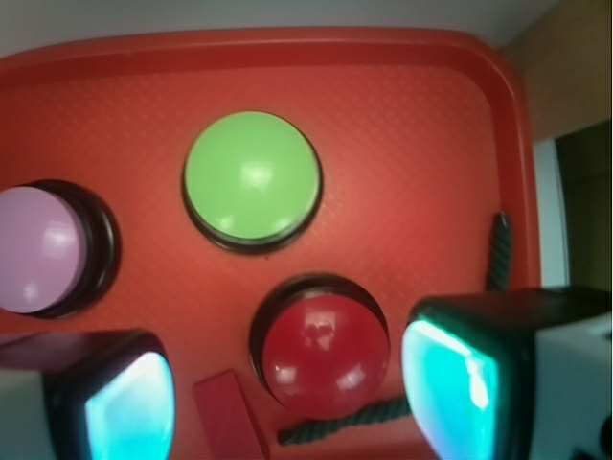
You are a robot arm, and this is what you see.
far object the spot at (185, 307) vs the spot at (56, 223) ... the spot at (185, 307)
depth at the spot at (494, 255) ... 20.9 cm
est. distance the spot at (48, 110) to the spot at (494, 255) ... 31.3 cm
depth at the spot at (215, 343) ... 19.7 cm
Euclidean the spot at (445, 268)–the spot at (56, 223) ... 23.6 cm
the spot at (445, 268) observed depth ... 21.1 cm
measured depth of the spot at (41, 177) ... 19.1 cm
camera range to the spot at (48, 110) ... 19.3 cm
